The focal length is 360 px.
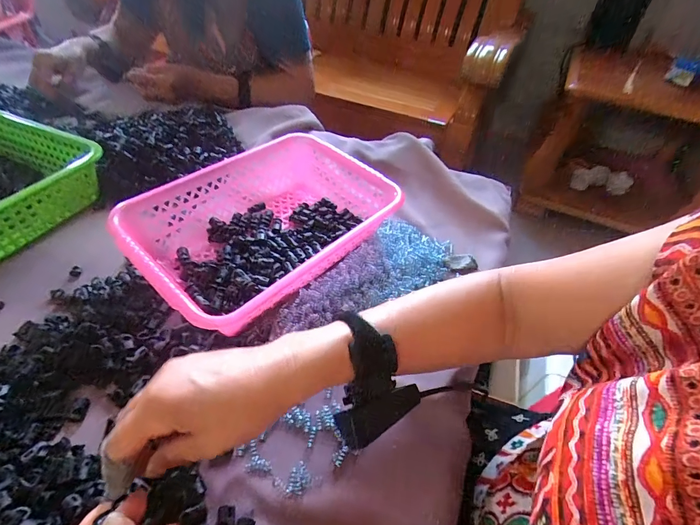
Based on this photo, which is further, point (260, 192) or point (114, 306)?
point (260, 192)

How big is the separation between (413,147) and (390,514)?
537 millimetres

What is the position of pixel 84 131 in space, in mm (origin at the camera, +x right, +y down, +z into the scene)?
(-421, -208, 571)

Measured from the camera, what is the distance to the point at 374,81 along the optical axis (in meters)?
1.478

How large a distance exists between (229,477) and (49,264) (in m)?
0.373

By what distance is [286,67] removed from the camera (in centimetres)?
90.8

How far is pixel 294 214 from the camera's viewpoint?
1.751 ft

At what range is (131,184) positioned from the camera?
0.542 meters

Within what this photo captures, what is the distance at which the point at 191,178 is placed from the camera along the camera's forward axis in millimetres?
454

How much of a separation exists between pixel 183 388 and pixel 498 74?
1338mm

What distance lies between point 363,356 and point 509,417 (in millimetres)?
259

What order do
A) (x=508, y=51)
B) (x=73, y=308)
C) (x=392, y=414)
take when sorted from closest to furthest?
(x=392, y=414), (x=73, y=308), (x=508, y=51)

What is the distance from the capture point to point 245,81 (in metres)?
0.921

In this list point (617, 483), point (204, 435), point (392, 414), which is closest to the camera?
point (617, 483)

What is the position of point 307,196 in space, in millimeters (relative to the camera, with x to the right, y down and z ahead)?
(-67, -105, 571)

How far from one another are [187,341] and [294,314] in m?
0.114

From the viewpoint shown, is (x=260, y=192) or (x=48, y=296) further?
(x=260, y=192)

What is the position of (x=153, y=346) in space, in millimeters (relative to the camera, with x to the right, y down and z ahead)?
(-200, 85, 366)

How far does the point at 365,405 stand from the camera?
11.26 inches

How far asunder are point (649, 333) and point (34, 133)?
0.777m

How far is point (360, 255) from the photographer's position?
0.462 metres

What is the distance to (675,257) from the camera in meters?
0.210

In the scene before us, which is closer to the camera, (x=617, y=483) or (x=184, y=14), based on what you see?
(x=617, y=483)
